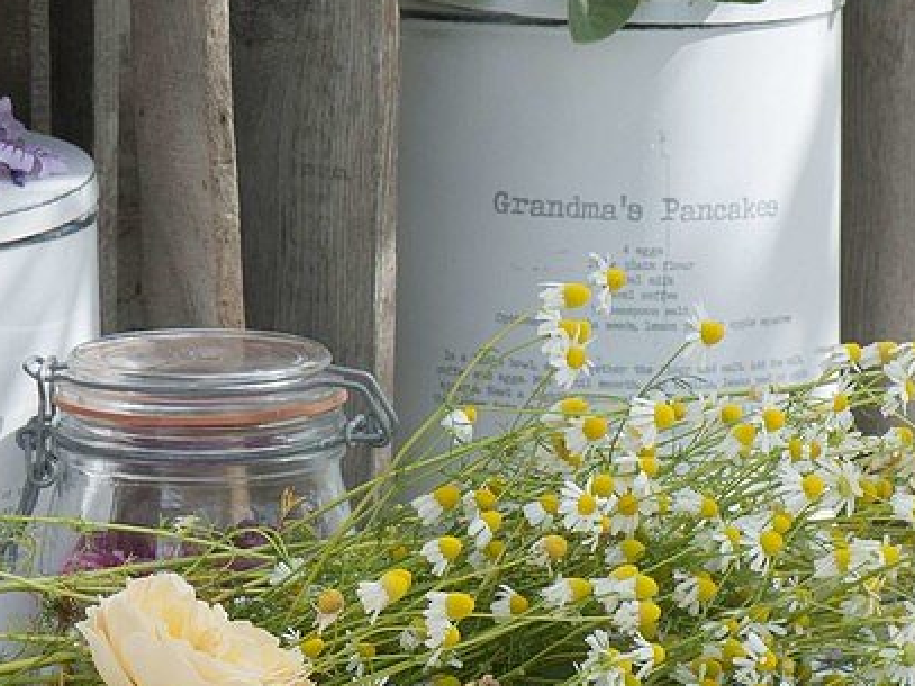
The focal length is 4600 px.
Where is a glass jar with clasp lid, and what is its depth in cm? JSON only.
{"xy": [189, 441], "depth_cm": 158.2}
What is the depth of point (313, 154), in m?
1.757
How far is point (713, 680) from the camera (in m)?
1.467
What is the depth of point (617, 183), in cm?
178.8
